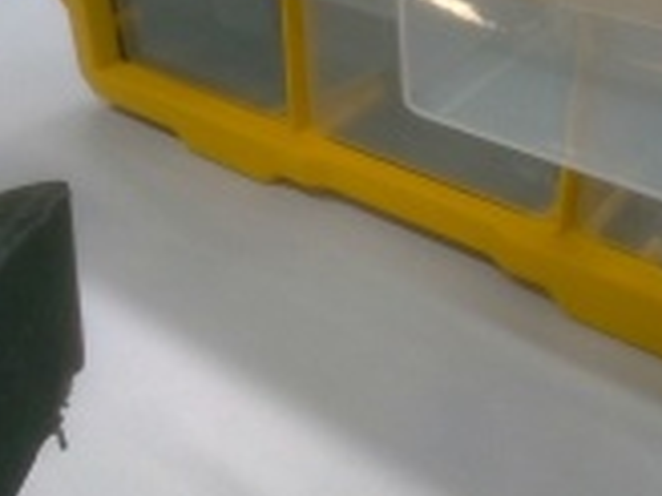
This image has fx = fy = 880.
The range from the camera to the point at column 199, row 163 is 39 cm.
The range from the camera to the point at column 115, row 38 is 42 cm.
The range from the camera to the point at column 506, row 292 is 31 cm.
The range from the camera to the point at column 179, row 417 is 27 cm.
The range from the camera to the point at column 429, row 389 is 28 cm.
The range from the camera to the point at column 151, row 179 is 38 cm.
